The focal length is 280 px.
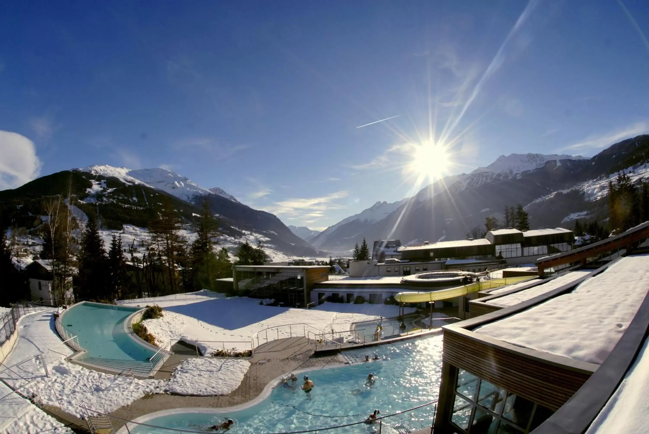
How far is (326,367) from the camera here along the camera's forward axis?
15227 millimetres

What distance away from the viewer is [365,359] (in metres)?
16.0

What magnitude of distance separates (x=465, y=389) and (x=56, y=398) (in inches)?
586

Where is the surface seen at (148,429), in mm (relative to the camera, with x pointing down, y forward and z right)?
(7833, 10281, -6508)

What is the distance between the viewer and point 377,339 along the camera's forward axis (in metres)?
19.1

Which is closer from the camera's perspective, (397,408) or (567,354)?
(567,354)

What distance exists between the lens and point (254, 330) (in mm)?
22312

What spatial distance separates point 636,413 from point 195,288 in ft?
156

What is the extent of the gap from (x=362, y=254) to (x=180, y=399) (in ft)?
200

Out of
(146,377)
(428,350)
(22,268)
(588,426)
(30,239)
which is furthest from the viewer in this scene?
(30,239)

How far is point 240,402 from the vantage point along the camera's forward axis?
40.0 feet

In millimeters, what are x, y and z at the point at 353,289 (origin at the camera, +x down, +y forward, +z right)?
(8049, 30906, 3179)

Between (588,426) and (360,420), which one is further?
(360,420)

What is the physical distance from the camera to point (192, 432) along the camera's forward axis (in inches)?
343

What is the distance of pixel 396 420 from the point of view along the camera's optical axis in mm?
10656

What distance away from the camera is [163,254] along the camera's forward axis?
133 ft

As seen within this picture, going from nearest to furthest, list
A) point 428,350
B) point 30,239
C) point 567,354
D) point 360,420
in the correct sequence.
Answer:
point 567,354, point 360,420, point 428,350, point 30,239

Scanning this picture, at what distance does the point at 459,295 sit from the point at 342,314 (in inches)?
419

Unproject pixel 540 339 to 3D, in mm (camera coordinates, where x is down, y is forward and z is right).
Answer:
(2555, 5801, 4496)

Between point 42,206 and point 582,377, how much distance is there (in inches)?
3985

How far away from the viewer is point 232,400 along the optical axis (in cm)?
1231

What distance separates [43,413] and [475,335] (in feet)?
47.7

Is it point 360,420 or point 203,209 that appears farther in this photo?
point 203,209
